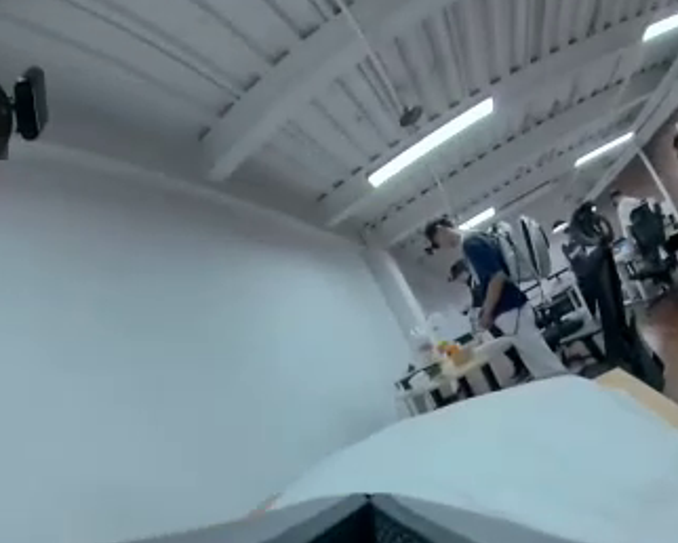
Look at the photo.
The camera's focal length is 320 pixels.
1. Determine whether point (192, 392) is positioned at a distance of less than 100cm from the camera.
No.
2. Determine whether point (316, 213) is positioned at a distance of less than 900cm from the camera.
Yes.
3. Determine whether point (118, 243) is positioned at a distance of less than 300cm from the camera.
Yes.
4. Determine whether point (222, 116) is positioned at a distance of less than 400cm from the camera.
Yes.
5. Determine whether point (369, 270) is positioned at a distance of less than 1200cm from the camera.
Yes.
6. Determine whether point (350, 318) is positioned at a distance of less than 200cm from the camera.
No.
